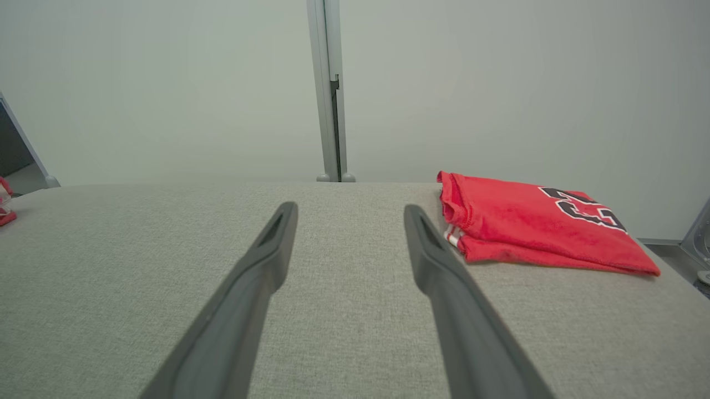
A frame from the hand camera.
The jersey at (527, 227) is at a depth of 29 cm.
Pixel (318, 317) is at a depth of 23 cm.
Pixel (324, 164) is at a depth of 74 cm.
